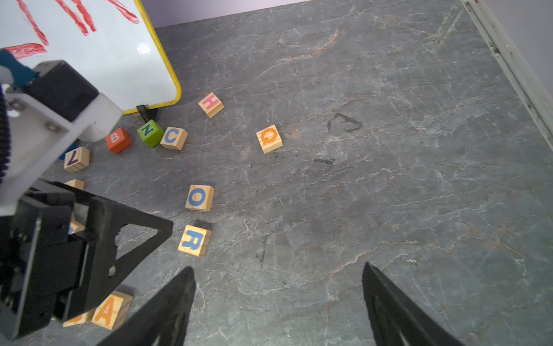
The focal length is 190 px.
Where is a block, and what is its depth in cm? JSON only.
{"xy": [194, 240], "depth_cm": 23.8}
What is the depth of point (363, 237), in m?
0.227
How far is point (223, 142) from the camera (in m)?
0.306
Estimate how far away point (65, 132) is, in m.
0.120
